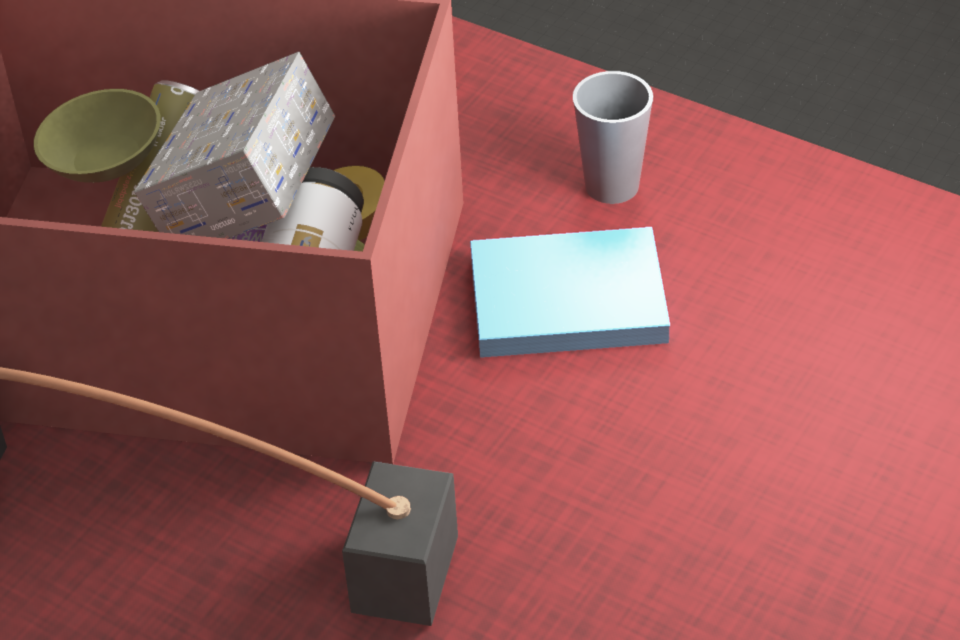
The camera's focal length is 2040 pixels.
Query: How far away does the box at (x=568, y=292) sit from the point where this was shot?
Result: Around 1.7m.
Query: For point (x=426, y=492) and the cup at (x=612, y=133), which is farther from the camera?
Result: The cup at (x=612, y=133).
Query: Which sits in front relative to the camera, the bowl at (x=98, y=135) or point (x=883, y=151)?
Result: The bowl at (x=98, y=135).
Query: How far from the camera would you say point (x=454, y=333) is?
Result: Around 1.7m.
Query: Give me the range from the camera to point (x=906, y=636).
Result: Around 1.4m.
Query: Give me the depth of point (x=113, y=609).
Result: Around 1.5m.
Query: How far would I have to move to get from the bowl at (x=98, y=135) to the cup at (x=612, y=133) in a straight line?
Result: Around 0.4m.
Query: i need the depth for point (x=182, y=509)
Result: Around 1.5m.
